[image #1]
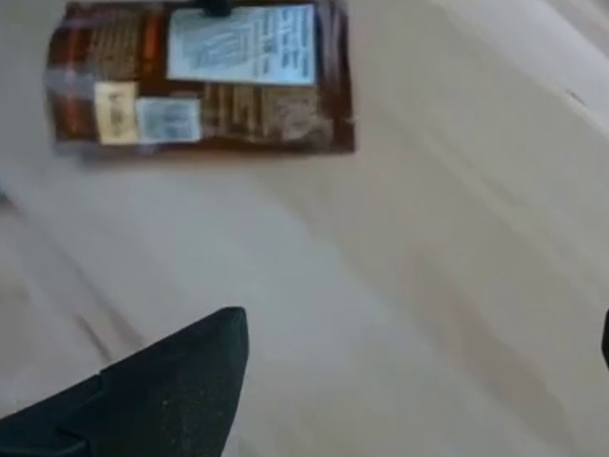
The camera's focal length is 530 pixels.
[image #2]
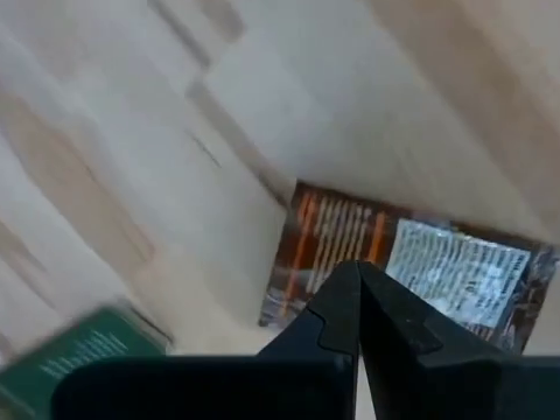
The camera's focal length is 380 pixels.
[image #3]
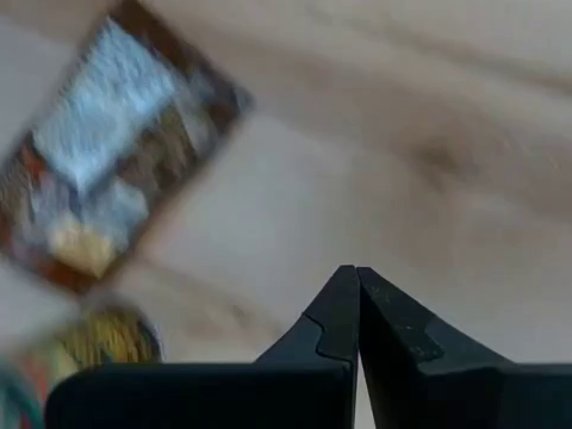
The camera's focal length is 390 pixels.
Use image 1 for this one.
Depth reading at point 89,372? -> 0.369m
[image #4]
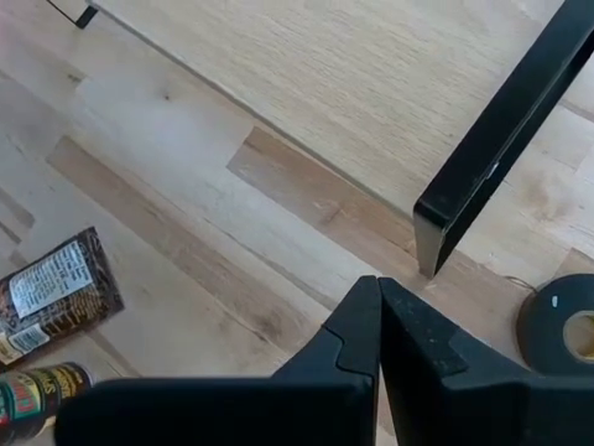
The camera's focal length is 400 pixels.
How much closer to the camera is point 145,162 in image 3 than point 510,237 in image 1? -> 0.168m
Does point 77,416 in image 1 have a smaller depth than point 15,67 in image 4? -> yes
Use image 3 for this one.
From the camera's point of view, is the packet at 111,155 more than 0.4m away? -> no
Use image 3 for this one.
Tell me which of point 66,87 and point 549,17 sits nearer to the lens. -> point 549,17
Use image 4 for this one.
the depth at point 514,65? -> 0.148m
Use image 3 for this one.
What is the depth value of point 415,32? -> 0.149m
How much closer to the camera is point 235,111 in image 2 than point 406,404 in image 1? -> 0.155m
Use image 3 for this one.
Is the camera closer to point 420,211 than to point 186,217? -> yes
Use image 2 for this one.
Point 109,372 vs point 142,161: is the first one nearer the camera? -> yes
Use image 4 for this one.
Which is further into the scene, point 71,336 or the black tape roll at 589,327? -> point 71,336
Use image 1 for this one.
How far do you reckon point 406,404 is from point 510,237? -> 0.134m
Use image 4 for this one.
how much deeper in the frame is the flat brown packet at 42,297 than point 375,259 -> 0.059m
